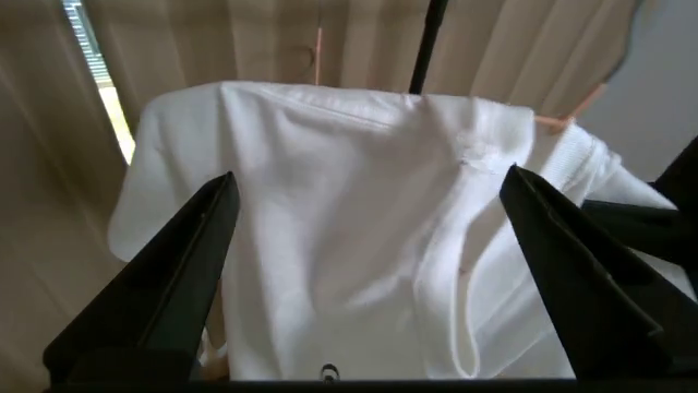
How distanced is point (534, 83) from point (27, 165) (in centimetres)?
115.0

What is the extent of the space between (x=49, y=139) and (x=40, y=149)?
24mm

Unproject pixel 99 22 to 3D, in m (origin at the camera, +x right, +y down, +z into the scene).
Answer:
(-0.307, -0.220, 0.436)

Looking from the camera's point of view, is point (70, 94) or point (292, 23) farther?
point (292, 23)

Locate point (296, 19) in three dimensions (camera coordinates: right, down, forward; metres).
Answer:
(-0.081, -0.297, 0.582)

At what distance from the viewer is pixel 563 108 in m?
1.145

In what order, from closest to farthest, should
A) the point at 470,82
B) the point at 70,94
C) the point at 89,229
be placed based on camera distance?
1. the point at 70,94
2. the point at 89,229
3. the point at 470,82

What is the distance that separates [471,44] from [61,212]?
88.8cm

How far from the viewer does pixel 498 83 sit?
90.9 centimetres

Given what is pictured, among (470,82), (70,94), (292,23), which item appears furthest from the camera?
(470,82)

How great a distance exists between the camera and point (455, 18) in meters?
0.700

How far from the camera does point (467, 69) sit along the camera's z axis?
2.684ft

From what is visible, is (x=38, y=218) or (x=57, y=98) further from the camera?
(x=38, y=218)

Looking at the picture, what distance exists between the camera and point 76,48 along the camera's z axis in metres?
0.443

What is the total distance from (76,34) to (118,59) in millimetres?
53

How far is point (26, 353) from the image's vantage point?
79.9 centimetres

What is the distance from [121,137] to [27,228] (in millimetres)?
239

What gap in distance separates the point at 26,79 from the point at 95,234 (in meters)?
0.361

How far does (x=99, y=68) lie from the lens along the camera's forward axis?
0.475 metres

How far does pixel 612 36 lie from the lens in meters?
0.979

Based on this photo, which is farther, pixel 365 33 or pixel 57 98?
pixel 365 33

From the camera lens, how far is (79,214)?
0.668 meters

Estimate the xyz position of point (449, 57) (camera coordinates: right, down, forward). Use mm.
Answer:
(232, -310, 772)
